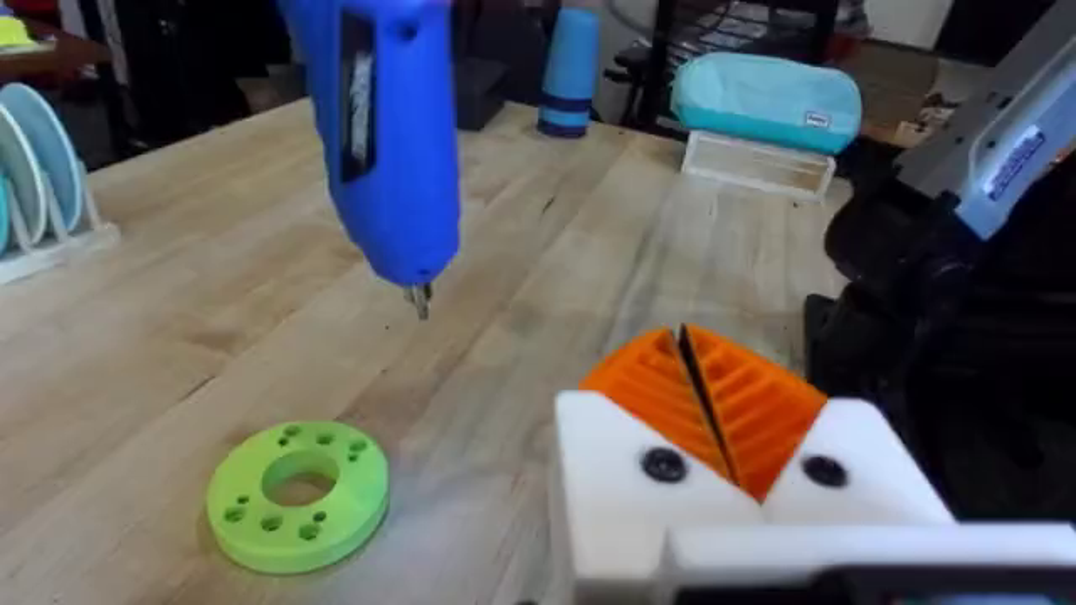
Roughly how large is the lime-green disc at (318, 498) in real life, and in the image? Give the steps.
Physical size ≈ 8.8 cm
Edges: (207, 498), (387, 498)
Size in pixels = 387 - 207 = 180 px
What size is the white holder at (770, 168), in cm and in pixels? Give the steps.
Physical size ≈ 18.5 cm
Edges: (687, 150), (830, 181)
Size in pixels = √((830 - 687)² + (181 - 150)²) = 146 px
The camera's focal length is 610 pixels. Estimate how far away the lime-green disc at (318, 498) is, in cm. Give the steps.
Depth = focal length × physical size / size in pixels = 610 × 8.8 / 180 = 29.8 cm
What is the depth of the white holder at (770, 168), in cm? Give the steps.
Depth = focal length × physical size / size in pixels = 610 × 18.5 / 146 = 77.3 cm
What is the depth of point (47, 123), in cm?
45.2
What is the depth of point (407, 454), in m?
0.368
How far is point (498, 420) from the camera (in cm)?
40.0
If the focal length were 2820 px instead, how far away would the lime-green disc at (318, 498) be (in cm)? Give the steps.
Depth = focal length × physical size / size in pixels = 2820 × 8.8 / 180 = 137.9 cm
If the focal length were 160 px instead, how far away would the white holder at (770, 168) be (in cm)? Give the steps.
Depth = focal length × physical size / size in pixels = 160 × 18.5 / 146 = 20.3 cm
